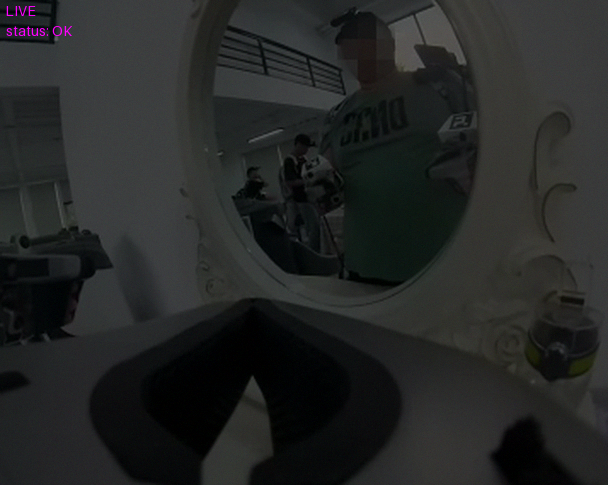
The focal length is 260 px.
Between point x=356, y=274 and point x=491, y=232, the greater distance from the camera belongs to point x=356, y=274.
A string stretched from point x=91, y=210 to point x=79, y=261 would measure 137.5 cm.
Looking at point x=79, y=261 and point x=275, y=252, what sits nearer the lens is point x=79, y=261.
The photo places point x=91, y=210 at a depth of 117.3 cm.
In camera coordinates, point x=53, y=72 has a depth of 127.3 cm.
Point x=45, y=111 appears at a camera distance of 165.2 cm.
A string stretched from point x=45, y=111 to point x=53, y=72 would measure 67.8 cm.
